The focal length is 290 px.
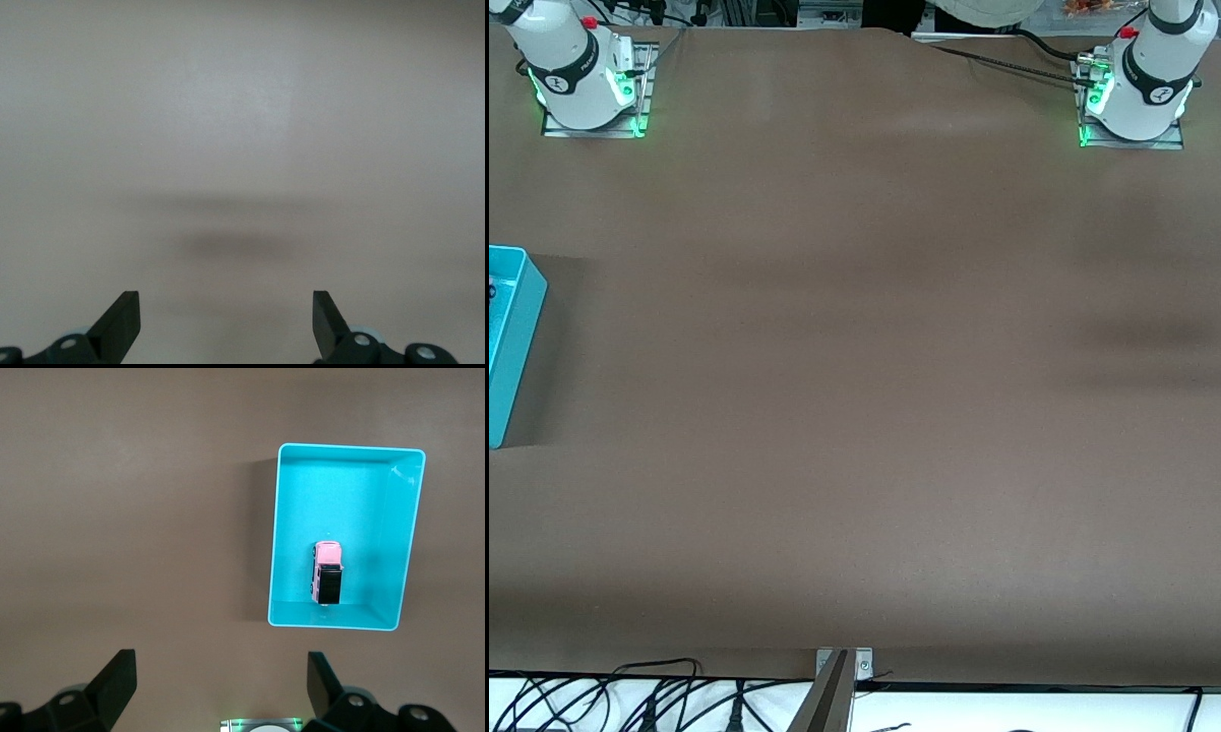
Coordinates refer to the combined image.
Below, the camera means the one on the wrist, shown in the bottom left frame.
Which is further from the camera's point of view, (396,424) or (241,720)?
(241,720)

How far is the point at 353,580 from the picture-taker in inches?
24.85

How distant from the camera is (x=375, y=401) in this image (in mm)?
556

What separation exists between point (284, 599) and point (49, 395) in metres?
0.622

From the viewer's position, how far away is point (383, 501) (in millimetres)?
595

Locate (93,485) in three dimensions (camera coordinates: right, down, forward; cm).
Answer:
(-30.8, -13.5, 59.5)

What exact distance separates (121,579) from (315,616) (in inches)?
16.40

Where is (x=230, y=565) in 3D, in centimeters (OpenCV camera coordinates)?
(-3.1, 3.0, 62.5)

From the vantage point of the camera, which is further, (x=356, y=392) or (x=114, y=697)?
(x=356, y=392)

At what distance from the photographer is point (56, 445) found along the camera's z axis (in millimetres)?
580

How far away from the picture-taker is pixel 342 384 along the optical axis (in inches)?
21.69

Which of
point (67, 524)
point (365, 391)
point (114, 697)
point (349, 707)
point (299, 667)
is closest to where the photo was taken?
point (349, 707)

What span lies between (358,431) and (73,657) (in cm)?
78.8

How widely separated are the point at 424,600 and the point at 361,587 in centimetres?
14.1

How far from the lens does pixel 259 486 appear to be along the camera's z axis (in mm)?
591

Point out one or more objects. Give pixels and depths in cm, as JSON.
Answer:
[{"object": "bin", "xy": [334, 497], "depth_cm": 59.6}]

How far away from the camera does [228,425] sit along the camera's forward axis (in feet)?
1.865

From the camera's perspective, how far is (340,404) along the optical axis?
55.8 cm
